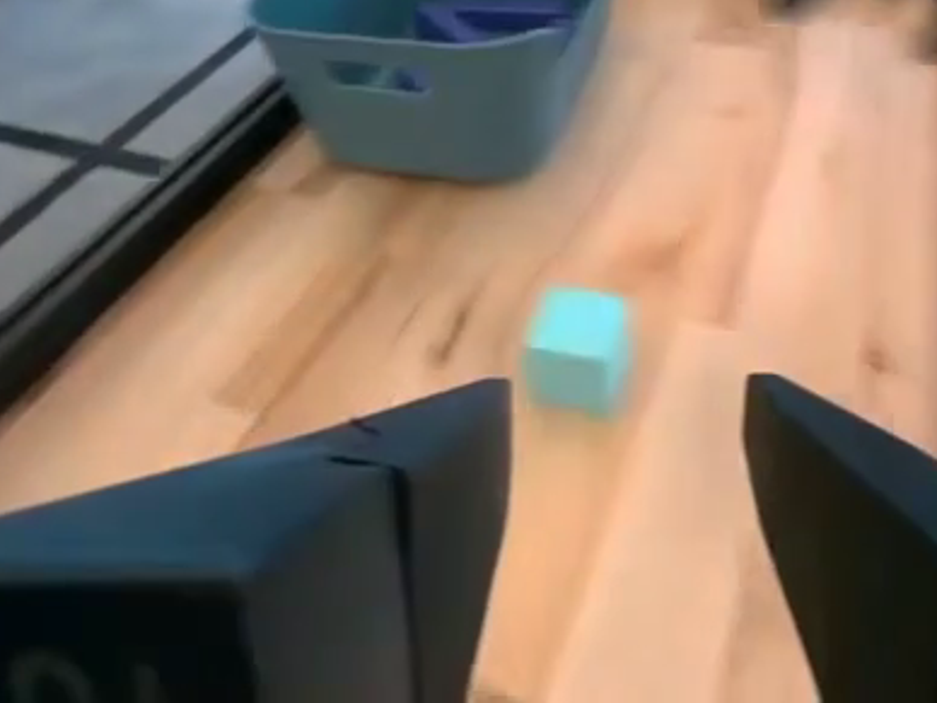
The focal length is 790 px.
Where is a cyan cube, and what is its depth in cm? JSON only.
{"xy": [580, 327], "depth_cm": 26.3}
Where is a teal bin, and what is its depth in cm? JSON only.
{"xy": [431, 109], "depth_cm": 33.6}
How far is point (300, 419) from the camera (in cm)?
28.0
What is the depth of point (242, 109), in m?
0.39
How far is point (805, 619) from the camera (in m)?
0.09
